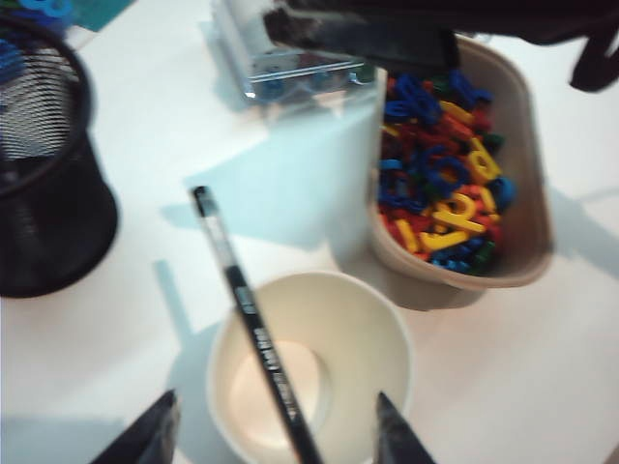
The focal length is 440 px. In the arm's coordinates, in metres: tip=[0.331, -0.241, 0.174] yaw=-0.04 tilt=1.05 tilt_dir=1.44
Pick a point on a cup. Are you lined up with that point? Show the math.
Cup: at (340, 335)
Spot straight below the gripper: (249, 454)
Gap right in the image ≈ 0.038 m
Gap up in the image ≈ 0.052 m
Image right, in the arm's axes = (cos(yaw), sin(yaw)) = (cos(-0.04), sin(-0.04)) = (0.999, -0.040)
Image up, in the arm's axes = (-sin(yaw), cos(yaw)) = (0.040, 0.999)
Move = gap right × image right + gap up × image up = 0.038 × (0.999, -0.040) + 0.052 × (0.040, 0.999) = (0.040, 0.050) m
Goal = tip + move = (0.331, -0.241) + (0.040, 0.050) = (0.371, -0.191) m
Length of the move = √(0.040² + 0.050²) = 0.064 m
Lined up (within 0.02 m)? 0.064 ≥ 0.02, so no
